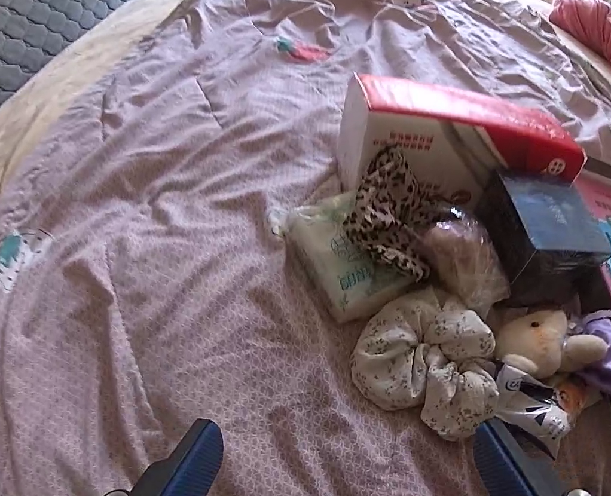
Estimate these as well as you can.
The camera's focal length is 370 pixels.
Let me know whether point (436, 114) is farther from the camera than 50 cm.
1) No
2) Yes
1)
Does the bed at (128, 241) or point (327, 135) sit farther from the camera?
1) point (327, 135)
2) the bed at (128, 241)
1)
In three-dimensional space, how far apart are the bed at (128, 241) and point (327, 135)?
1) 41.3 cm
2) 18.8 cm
2)
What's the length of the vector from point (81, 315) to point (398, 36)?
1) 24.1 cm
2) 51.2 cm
2)
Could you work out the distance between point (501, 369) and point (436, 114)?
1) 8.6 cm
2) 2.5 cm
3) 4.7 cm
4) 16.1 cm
4)
